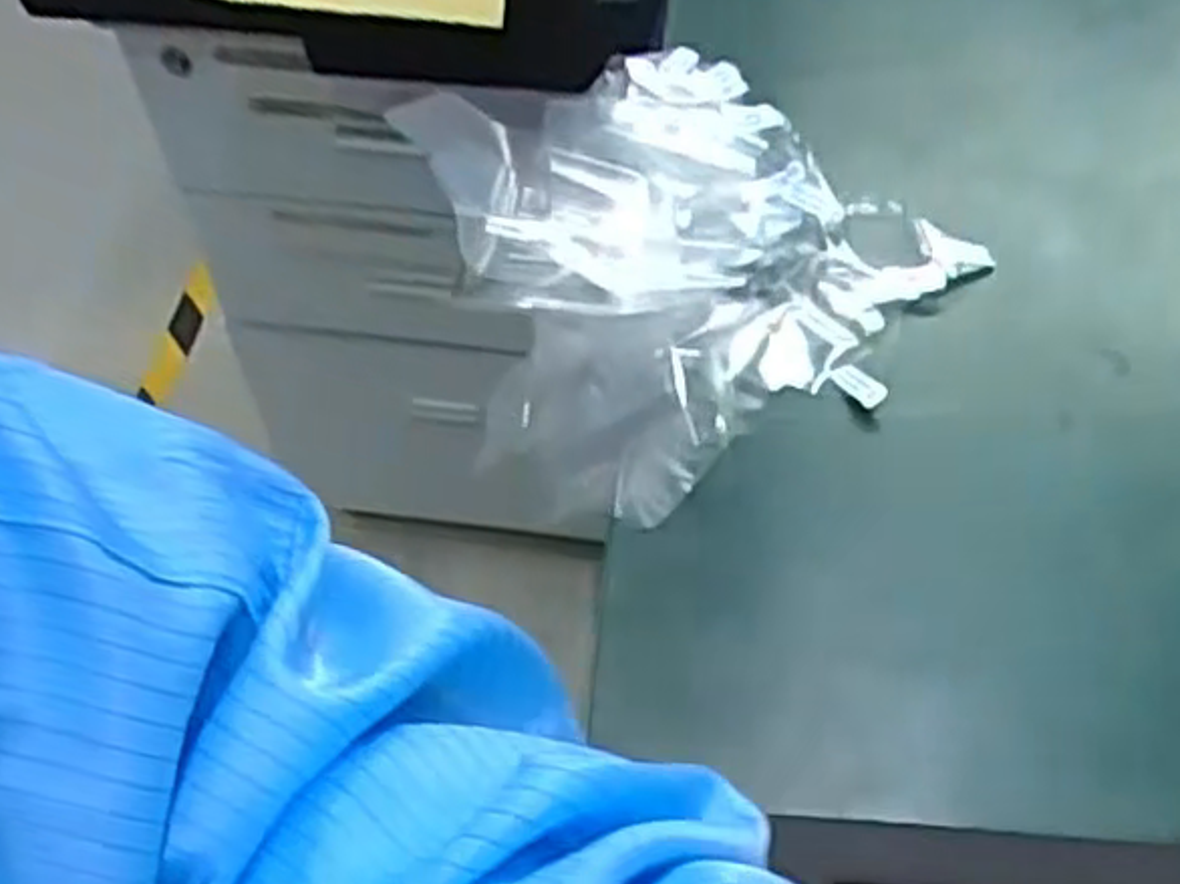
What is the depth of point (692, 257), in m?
0.501
